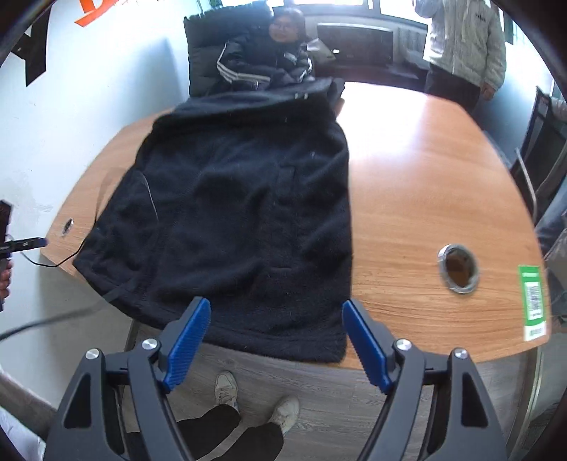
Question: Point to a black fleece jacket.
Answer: (241,213)

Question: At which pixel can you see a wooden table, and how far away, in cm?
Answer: (425,184), 27.9 cm

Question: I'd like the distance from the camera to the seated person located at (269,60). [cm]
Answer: 73.9

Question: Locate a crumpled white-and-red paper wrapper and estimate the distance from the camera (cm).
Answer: Not found.

